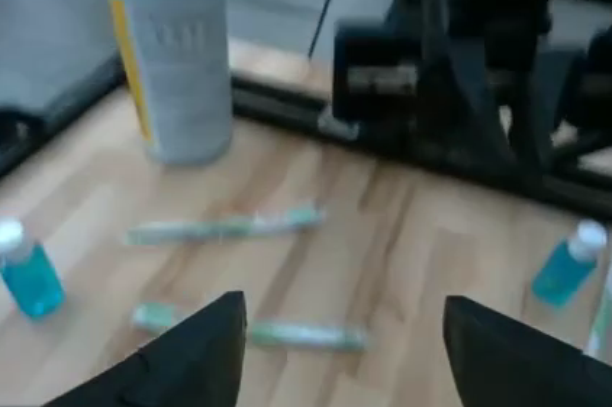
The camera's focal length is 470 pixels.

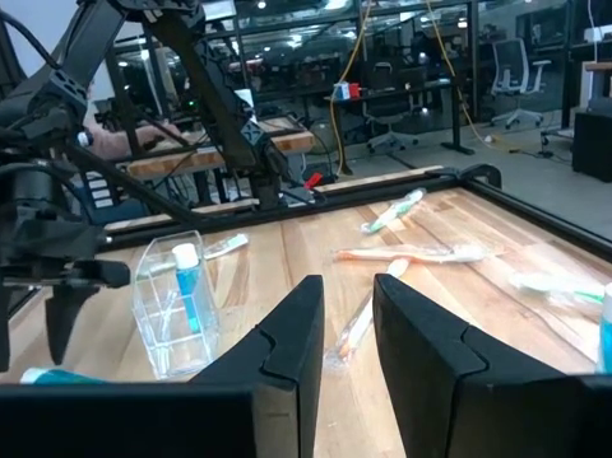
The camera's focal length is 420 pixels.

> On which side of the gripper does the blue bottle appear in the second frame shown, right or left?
Left.
